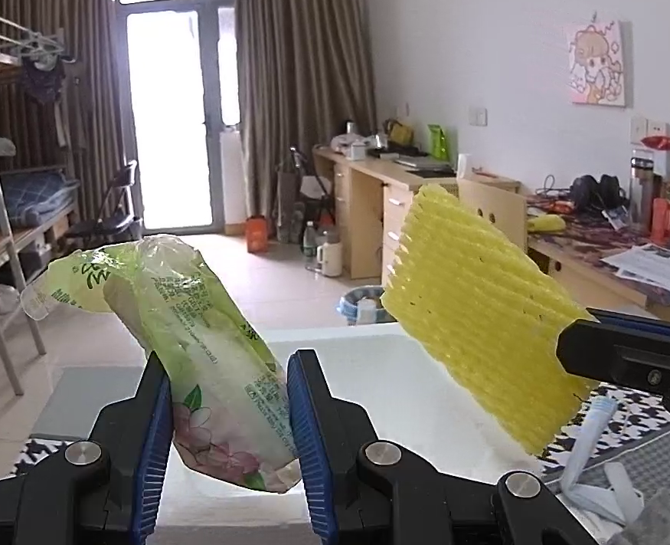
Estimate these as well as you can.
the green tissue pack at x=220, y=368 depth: 0.1m
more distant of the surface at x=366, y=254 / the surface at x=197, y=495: the surface at x=366, y=254
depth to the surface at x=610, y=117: 1.4m
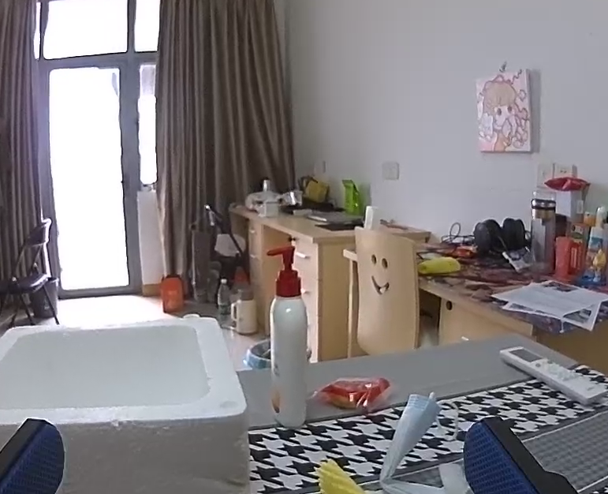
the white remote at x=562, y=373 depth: 0.6m
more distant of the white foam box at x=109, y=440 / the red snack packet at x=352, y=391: the red snack packet
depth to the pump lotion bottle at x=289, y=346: 0.5m
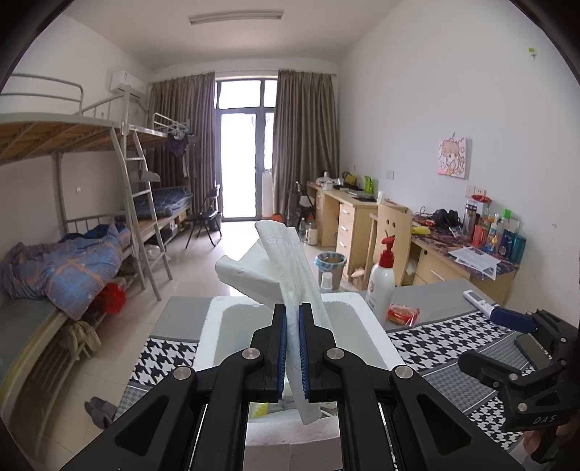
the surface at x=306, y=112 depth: 3.2m
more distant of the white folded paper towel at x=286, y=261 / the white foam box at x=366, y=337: the white foam box
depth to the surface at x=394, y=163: 2.0m
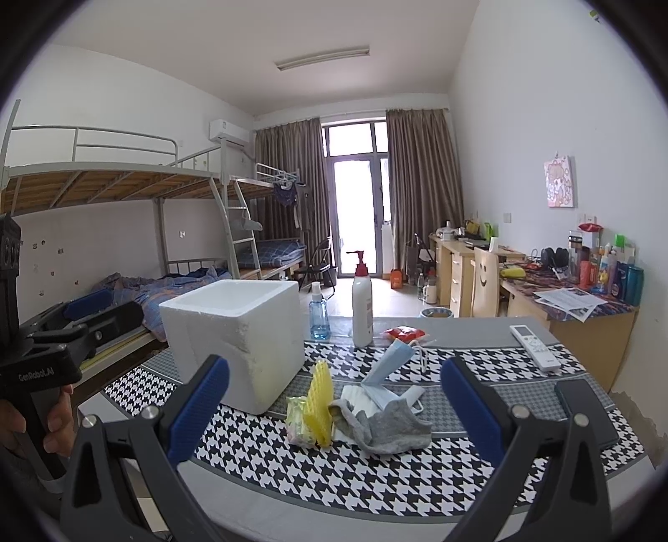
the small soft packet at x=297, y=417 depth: 0.3m
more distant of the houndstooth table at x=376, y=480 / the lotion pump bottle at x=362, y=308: the lotion pump bottle
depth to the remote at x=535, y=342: 0.4m
